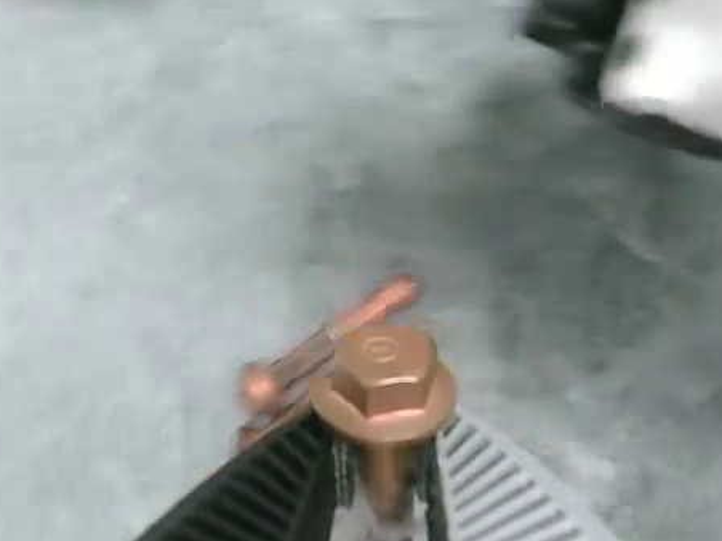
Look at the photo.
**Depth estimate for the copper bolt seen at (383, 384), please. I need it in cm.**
approximately 11.2 centimeters

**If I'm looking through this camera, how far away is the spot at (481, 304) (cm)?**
approximately 23.2 centimeters

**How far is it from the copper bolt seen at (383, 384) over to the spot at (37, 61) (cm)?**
approximately 24.1 centimeters

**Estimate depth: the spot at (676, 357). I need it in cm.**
approximately 21.0 centimeters

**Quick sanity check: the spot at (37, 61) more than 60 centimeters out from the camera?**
no

